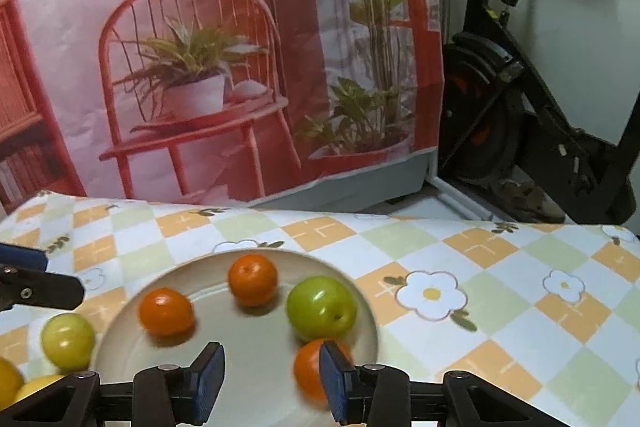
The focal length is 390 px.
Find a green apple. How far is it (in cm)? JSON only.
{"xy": [321, 307], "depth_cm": 23.9}
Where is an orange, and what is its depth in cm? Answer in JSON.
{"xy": [307, 369], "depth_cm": 21.9}
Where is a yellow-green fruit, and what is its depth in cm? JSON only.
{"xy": [68, 341], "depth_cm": 26.1}
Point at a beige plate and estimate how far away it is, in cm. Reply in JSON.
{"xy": [258, 421], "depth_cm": 22.3}
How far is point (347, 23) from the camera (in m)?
0.832
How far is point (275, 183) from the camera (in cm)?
101.8
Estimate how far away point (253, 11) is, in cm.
74.4
